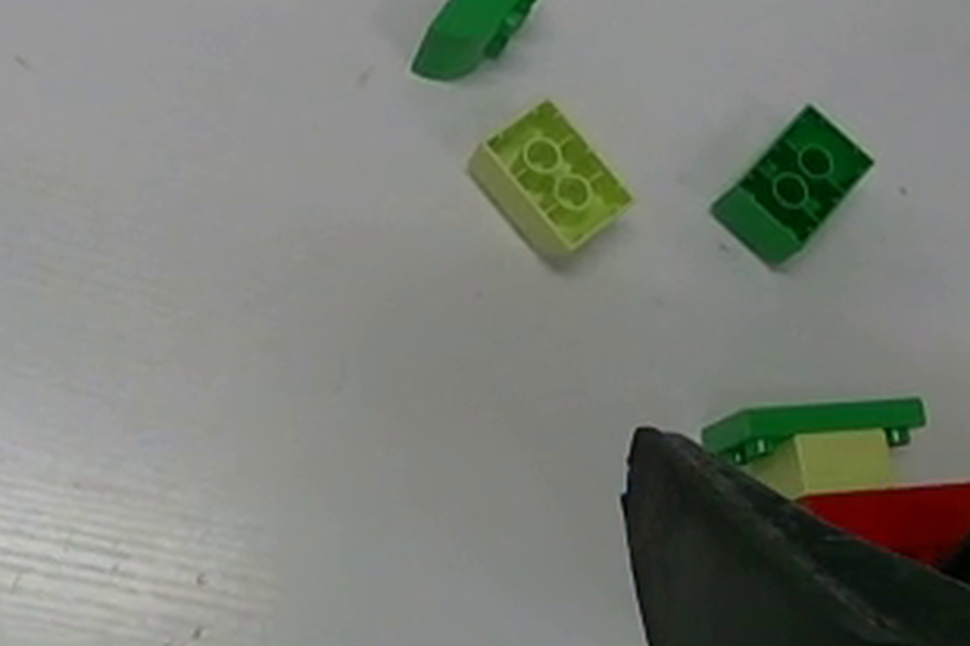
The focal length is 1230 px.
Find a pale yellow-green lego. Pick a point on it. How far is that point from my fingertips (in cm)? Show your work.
Where the fingertips would meet: at (286, 451), depth: about 14.9 cm
Pale yellow-green lego: at (541, 176), depth: about 41.0 cm
Ahead = object depth - fingertip depth = 41.0 - 14.9 = 26.1 cm
Right of the fingertips: about 7.4 cm
Down from the fingertips: about -6.3 cm
Distance = sqrt(ahead^2 + right^2 + down^2) = sqrt(26.1^2 + 7.4^2 + (-6.3)^2) = 27.9 cm
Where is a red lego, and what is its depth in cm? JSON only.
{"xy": [915, 522], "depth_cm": 38.0}
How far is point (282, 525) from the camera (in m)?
0.382
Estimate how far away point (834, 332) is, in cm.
43.1
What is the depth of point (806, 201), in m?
0.422
